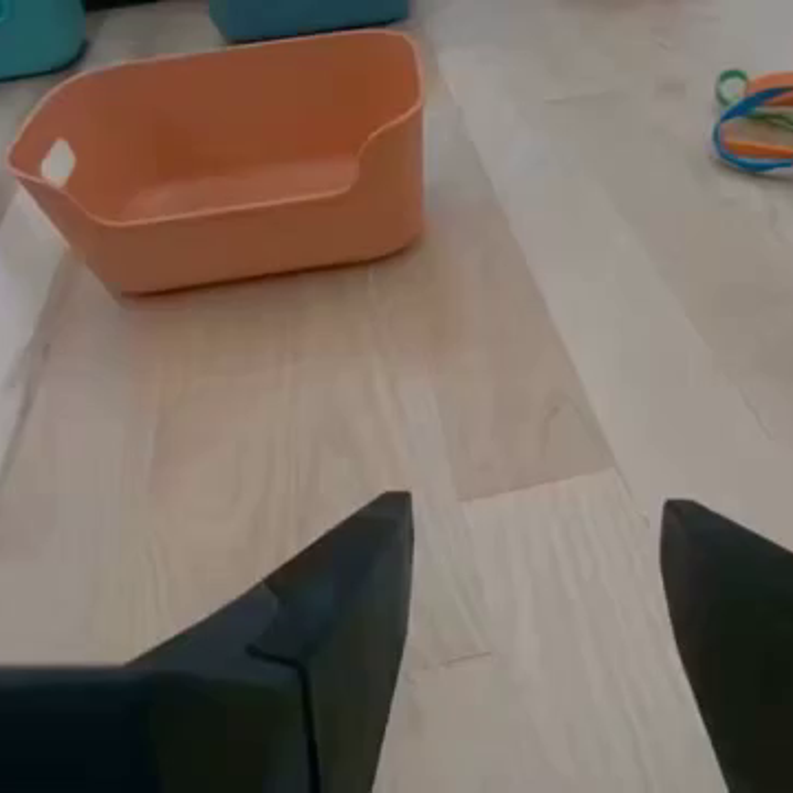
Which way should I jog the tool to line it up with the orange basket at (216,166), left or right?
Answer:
Left
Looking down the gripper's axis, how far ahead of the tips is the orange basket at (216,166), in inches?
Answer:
~10.3 inches
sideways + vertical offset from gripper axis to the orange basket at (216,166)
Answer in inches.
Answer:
5.3 inches left; 1.6 inches up
